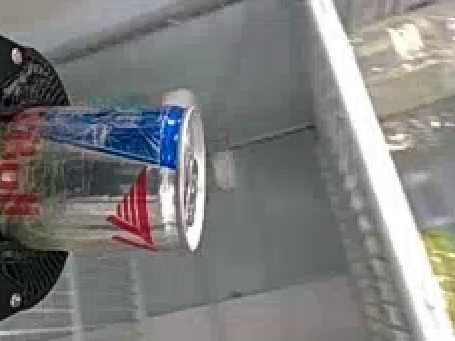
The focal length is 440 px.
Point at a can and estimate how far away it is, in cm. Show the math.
Pixel: (71, 179)
Endpoints: (26, 111), (26, 245)
Size in pixels = 245 - 111 = 134 px
Physical size ≈ 4.7 cm
Depth = focal length * physical size / size in pixels = 440 * 4.7 / 134 = 15.4 cm
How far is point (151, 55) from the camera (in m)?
0.370
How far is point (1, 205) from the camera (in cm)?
14.4
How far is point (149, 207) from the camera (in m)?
0.137
